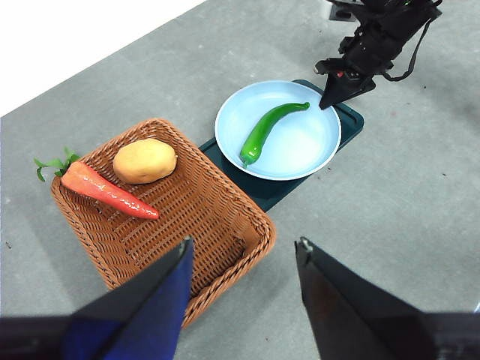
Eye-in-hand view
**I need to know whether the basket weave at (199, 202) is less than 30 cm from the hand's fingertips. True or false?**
false

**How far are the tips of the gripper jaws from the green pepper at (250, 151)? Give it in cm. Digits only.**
40.2

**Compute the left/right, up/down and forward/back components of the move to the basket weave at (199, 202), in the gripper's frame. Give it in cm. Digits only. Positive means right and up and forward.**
(-6.9, -13.7, 34.9)

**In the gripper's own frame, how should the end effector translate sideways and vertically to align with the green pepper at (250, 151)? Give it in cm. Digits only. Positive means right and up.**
(0.8, -7.1)

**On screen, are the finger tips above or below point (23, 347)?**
above

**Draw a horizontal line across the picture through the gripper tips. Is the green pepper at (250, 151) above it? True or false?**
true

